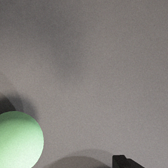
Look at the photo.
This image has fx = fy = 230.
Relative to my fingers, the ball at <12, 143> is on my left.
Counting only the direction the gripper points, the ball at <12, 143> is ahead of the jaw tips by 2.5 centimetres.
